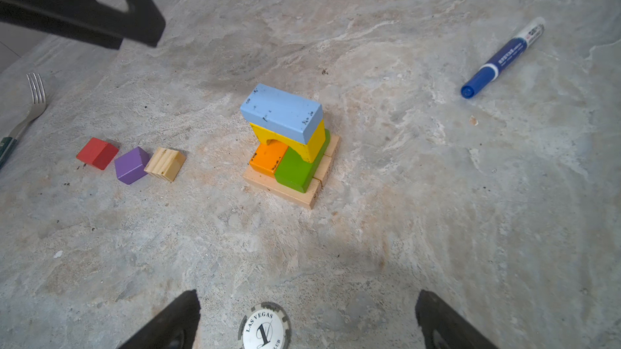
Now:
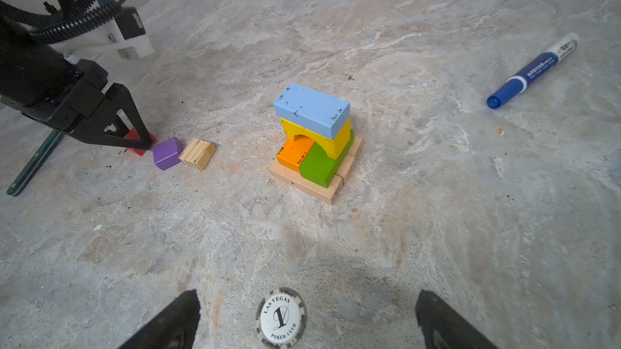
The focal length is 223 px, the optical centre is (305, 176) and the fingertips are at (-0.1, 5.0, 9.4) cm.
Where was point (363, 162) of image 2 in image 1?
[341, 162]
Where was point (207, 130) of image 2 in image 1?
[175, 136]
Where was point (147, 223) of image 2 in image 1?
[114, 245]
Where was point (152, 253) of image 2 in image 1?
[122, 277]
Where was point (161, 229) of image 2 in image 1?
[130, 250]
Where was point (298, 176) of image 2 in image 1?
[274, 182]
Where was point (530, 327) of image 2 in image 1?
[509, 318]
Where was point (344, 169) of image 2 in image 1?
[321, 171]
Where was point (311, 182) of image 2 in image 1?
[288, 187]
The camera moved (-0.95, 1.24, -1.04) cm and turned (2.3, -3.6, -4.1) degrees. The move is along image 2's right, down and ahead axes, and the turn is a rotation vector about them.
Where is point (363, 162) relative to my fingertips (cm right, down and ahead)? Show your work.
Match in image 1: (341, 162)
Lens distortion: small
Without the rotation = (341, 162) rotated by (-2.3, 3.6, 4.1) degrees = (356, 174)
Shift in y = 174 - 162 = 12 px
Pixels from centre = 174 - 176 = -2 px
Depth = (focal length * move down - pixels from centre * move ahead) / shift = (223 * 1.24 - (-2) * (-1.04)) / 12 = (276.52 - 2.08) / 12 = 274.44 / 12 = 22.9 cm
Right of the camera = (x - centre x) * depth / focal length = (363 - 305) * 22.9 / 223 = 6.0 cm
Down from the camera = (y - centre y) * depth / focal length = (162 - 176) * 22.9 / 223 = -1.4 cm
Offset = (right, down, depth) - fingertips = (6.0, -1.4, 22.9) - (-0.1, 5.0, 9.4) = (6.1, -6.4, 13.5) cm
Between the fingers? no
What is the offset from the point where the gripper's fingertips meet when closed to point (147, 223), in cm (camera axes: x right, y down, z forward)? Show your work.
Match in image 1: (114, 245)
Lens distortion: small
Without the rotation = (114, 245) rotated by (-2.3, 3.6, 4.1) degrees = (131, 238)
Shift in x = 131 - 147 = -16 px
Pixels from centre = 131 - 305 = -174 px
Depth = (focal length * move right - pixels from centre * move ahead) / shift = (223 * (-0.95) - (-174) * (-1.04)) / (-16) = (-211.85 - 180.96) / (-16) = -392.81 / (-16) = 24.6 cm
Right of the camera ~ -17.4 cm
Down from the camera ~ 4.8 cm
Offset = (right, down, depth) - fingertips = (-17.4, 4.8, 24.6) - (-0.1, 5.0, 9.4) = (-17.3, -0.2, 15.2) cm
Between the fingers? no
